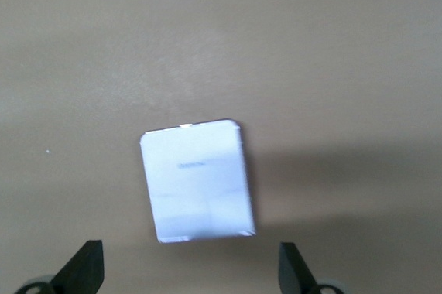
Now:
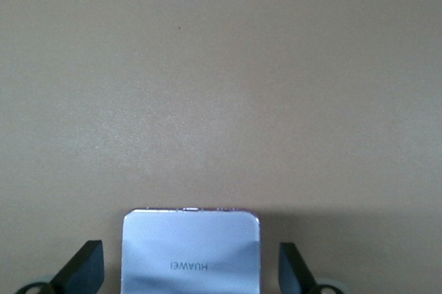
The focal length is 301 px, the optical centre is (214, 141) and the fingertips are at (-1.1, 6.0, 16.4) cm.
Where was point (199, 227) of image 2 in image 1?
[194, 137]
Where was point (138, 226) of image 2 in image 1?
[151, 143]
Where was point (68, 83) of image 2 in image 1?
[80, 48]
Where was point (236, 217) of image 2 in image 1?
[219, 125]
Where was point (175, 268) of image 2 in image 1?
[181, 168]
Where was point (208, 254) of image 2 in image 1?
[203, 154]
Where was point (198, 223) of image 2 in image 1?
[192, 133]
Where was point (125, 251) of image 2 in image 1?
[146, 162]
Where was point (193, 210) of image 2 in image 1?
[188, 125]
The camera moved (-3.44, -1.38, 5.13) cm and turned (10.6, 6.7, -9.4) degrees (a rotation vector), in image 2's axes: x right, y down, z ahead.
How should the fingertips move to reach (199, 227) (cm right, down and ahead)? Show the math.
In image 1: (194, 137)
Lens distortion: small
Corrected for the turn = (194, 137) rotated by (-10.6, -6.7, 9.4) degrees = (154, 187)
Disparity in x = 154 - 199 = -45 px
Pixels from centre = 154 - 214 = -60 px
Depth = (focal length · move right - pixels from centre · move ahead) / disparity = (301 · (-3.44) - (-60) · 5.13) / (-45) = (-1035.44 - (-307.8)) / (-45) = -727.64 / (-45) = 16.2 cm
Right of the camera = (x - centre x) · depth / focal length = (199 - 214) · 16.2 / 301 = -0.8 cm
Down from the camera = (y - centre y) · depth / focal length = (227 - 141) · 16.2 / 301 = 4.6 cm
From the fingertips = (right, down, depth) - fingertips = (-0.8, 4.6, 16.2) - (-1.1, 6.0, 16.4) = (0.3, -1.4, -0.2) cm
Is that point where the fingertips would close? maybe
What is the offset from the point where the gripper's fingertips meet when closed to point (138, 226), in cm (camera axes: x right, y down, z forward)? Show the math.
In image 1: (151, 143)
Lens distortion: small
Corrected for the turn = (151, 143) rotated by (-10.6, -6.7, 9.4) degrees = (108, 186)
Disparity in y = 186 - 226 = -40 px
Pixels from centre = 186 - 141 = 45 px
Depth = (focal length · move down - pixels from centre · move ahead) / disparity = (301 · (-1.38) - 45 · 5.13) / (-40) = (-415.38 - 230.85) / (-40) = -646.23 / (-40) = 16.2 cm
Right of the camera = (x - centre x) · depth / focal length = (138 - 214) · 16.2 / 301 = -4.1 cm
Down from the camera = (y - centre y) · depth / focal length = (226 - 141) · 16.2 / 301 = 4.6 cm
From the fingertips = (right, down, depth) - fingertips = (-4.1, 4.6, 16.2) - (-1.1, 6.0, 16.4) = (-3.0, -1.4, -0.2) cm
Is that point where the fingertips would close? maybe
